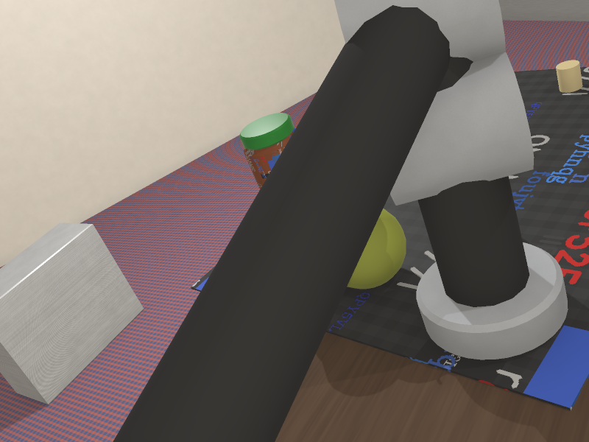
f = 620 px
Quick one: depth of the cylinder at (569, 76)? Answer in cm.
Roughly 77.3 centimetres from the viewpoint.

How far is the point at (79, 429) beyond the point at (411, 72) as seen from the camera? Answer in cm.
158.0 centimetres more distance.

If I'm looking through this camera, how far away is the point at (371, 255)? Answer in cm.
54.4 centimetres or so.

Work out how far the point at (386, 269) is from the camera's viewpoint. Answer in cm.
Its depth is about 55.4 centimetres.

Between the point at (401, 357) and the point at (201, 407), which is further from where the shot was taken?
My answer is the point at (401, 357).

